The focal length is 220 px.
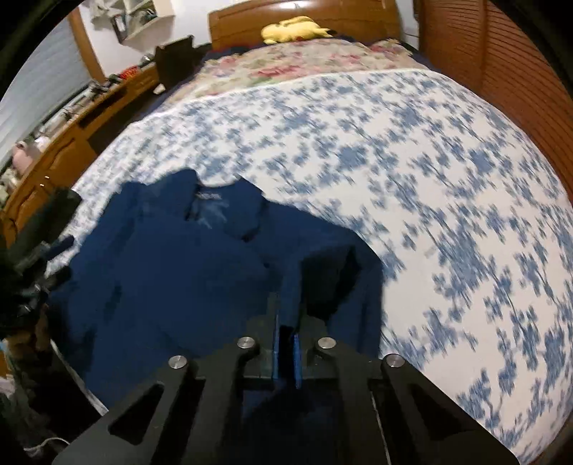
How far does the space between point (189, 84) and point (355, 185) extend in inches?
45.67

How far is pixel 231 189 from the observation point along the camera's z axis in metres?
0.27

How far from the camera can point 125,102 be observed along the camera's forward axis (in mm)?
991

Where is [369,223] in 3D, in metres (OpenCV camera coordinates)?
(0.086, -0.019, 0.219)

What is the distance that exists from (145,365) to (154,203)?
22.3 centimetres

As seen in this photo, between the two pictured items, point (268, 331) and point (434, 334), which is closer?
point (268, 331)

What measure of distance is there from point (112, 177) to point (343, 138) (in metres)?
0.55

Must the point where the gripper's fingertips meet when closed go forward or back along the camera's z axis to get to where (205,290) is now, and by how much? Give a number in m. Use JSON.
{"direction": "forward", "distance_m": 0.044}

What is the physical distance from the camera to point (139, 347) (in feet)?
0.54

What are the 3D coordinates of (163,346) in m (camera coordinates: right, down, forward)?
(-0.111, 0.094, 0.161)

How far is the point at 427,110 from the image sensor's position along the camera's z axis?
0.991 feet

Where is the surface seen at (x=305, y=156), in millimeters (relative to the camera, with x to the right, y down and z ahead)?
(27, -124, 303)

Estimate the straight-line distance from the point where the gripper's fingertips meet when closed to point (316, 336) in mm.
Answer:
46

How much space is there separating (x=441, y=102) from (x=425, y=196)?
290 mm

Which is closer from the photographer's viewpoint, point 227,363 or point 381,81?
point 227,363

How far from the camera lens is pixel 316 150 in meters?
0.30

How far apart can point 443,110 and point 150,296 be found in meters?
0.55

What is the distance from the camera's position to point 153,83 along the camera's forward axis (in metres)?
1.17

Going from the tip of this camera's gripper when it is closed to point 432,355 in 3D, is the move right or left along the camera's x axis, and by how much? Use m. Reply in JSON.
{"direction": "right", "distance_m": 0.104}

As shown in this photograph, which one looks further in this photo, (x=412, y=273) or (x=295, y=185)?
(x=295, y=185)

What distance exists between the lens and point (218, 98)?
0.56 meters

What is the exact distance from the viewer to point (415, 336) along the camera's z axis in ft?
0.44

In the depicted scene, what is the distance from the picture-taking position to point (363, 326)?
0.15m

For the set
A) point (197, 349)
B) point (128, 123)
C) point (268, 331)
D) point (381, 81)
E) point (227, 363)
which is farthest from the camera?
point (128, 123)

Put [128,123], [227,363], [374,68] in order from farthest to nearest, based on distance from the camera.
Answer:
[128,123], [374,68], [227,363]

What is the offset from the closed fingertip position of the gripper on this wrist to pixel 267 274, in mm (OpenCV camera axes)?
(-16, -11, 46)

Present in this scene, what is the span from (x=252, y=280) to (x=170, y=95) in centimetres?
114.6
